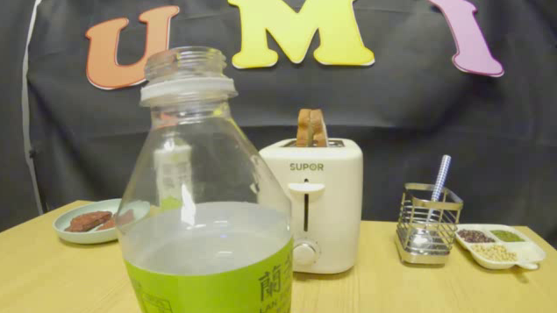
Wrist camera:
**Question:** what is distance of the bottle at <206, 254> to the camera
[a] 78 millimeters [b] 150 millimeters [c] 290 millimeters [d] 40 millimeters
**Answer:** [a] 78 millimeters

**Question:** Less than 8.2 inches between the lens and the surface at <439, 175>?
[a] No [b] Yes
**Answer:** [a] No

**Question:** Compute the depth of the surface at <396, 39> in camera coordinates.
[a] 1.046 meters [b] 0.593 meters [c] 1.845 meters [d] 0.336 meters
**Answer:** [b] 0.593 meters

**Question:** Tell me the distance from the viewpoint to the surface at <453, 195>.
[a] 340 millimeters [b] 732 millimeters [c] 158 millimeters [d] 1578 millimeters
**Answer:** [a] 340 millimeters

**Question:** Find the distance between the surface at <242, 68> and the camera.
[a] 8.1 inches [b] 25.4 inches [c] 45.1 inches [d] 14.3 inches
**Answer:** [b] 25.4 inches

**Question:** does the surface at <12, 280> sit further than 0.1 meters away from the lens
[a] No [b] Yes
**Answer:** [b] Yes

